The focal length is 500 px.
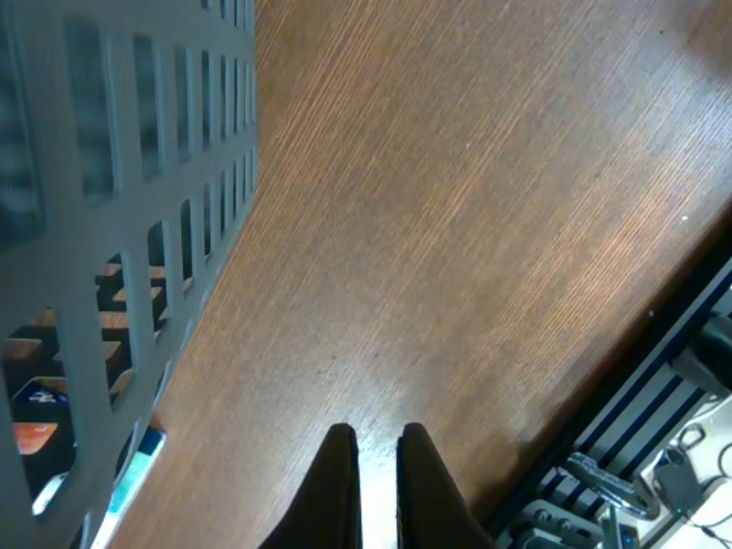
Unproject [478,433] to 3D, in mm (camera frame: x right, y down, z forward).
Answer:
(81, 114, 350)

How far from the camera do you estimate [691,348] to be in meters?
0.299

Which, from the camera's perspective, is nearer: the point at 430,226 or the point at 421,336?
the point at 430,226

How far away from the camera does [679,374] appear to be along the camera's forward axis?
307 mm

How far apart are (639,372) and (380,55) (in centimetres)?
25.4

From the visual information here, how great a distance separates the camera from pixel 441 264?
307 millimetres

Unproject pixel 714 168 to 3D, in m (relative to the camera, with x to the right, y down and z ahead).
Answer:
(0.208, -0.063, 0.280)

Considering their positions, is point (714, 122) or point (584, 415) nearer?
point (714, 122)

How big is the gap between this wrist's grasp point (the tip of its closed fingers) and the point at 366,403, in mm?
256

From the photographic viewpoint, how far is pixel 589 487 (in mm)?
328

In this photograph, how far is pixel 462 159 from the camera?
0.933 ft

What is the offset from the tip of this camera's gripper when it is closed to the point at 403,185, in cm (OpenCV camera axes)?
(1.7, -8.6, 19.6)

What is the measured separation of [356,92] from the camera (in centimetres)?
27.4

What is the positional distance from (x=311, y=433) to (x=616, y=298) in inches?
8.96

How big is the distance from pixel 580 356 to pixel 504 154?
0.484ft

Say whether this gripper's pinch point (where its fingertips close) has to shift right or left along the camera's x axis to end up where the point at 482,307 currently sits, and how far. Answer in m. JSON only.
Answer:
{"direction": "right", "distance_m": 0.070}

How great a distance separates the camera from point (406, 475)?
0.077 meters

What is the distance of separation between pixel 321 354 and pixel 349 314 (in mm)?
35

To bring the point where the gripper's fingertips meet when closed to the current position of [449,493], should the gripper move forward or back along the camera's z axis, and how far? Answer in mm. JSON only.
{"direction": "back", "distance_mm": 24}

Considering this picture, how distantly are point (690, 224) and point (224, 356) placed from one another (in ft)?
1.013

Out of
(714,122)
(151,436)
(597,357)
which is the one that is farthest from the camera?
(151,436)

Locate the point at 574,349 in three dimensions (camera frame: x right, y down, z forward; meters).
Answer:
(0.141, 0.051, 0.325)

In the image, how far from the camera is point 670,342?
0.993 ft

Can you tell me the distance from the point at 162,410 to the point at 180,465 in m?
0.048

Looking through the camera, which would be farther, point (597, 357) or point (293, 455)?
point (293, 455)

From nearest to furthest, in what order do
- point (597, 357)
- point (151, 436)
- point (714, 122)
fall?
point (714, 122) < point (597, 357) < point (151, 436)

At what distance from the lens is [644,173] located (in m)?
0.282
